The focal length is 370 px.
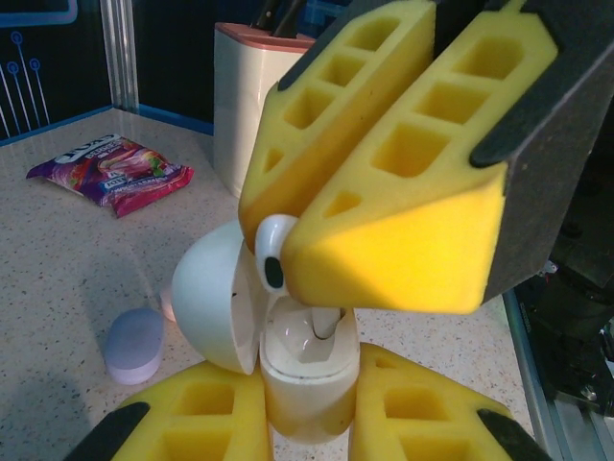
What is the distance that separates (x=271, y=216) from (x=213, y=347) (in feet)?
0.082

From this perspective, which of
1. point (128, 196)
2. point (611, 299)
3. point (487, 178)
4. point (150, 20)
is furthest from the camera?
point (150, 20)

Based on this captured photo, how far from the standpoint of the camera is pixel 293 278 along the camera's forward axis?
0.064 m

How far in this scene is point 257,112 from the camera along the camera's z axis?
44.9 centimetres

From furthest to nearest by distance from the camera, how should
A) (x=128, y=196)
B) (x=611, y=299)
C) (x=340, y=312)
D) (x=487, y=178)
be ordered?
(x=128, y=196)
(x=611, y=299)
(x=340, y=312)
(x=487, y=178)

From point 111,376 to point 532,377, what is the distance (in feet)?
1.202

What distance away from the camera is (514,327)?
1.325ft

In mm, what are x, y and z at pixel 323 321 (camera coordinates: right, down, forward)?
(3, 17, 71)

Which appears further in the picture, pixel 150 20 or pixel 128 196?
pixel 150 20

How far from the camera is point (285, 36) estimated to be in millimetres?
468

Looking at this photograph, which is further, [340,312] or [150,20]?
[150,20]

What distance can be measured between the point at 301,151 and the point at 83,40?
76.4 cm

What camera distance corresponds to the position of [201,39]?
0.675 metres

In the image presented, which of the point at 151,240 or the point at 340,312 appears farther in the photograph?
the point at 151,240

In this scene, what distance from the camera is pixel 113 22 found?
672 millimetres

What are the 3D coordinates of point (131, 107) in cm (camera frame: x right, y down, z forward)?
(-36.1, -25.3, 76.5)

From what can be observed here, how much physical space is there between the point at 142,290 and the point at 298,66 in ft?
1.056

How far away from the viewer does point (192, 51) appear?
69.1 centimetres

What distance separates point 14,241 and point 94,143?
0.561ft

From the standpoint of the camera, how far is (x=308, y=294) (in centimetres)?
6.5

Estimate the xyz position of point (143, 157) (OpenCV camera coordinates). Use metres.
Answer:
(-0.218, -0.097, 0.495)

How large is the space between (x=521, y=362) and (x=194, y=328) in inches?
15.46

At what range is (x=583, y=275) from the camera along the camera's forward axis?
1.130 feet
